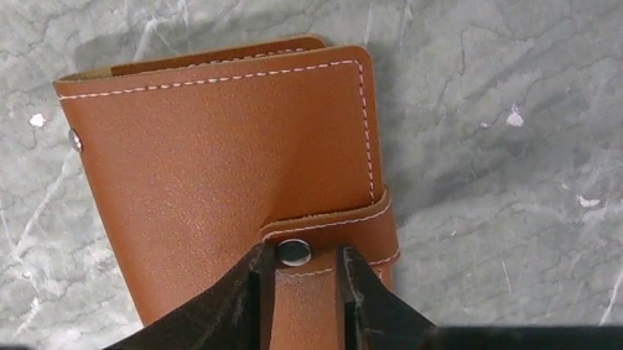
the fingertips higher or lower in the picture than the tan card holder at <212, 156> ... lower
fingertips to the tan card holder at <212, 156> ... 4 cm
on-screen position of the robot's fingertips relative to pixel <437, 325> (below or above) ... above
